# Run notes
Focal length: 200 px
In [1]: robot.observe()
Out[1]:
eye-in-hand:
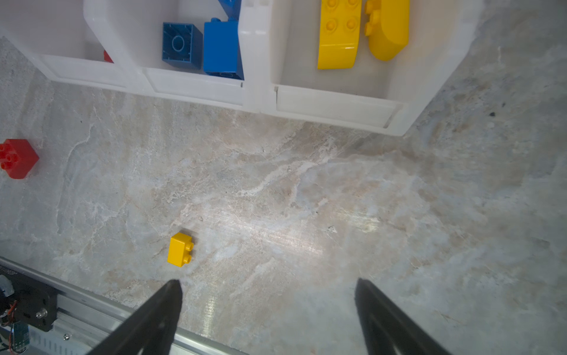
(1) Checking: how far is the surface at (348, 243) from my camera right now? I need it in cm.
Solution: Around 21.0 centimeters
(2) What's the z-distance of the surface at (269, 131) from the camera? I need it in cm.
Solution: Around 21.0 centimeters
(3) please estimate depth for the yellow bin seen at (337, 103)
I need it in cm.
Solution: Around 15.3 centimeters
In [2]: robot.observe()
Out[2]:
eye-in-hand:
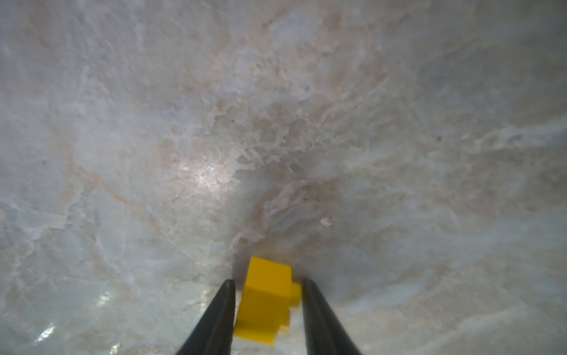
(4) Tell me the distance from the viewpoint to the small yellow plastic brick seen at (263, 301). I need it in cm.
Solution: Around 8.4 centimeters
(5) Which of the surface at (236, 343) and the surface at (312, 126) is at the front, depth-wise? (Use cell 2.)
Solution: The surface at (312, 126)
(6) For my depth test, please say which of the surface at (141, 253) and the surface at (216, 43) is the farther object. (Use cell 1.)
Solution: The surface at (141, 253)
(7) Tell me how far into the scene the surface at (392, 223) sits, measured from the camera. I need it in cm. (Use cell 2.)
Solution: Around 8.0 centimeters
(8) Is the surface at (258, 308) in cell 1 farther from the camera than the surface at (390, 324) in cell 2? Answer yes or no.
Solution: Yes
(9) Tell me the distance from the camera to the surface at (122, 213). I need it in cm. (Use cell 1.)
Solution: Around 26.3 centimeters
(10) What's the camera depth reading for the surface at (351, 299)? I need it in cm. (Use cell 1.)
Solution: Around 21.8 centimeters
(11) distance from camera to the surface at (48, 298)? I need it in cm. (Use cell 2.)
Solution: Around 11.7 centimeters
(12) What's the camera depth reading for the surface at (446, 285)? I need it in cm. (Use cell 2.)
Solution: Around 8.8 centimeters
